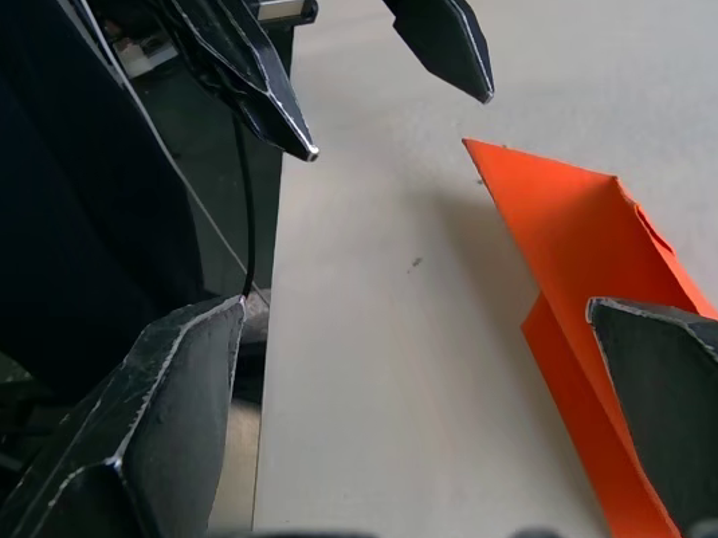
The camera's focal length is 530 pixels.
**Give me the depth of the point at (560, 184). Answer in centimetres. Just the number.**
16.5

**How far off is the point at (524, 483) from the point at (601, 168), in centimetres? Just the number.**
12.9

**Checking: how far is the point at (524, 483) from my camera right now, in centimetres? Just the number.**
14.3

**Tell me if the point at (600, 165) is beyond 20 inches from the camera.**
No

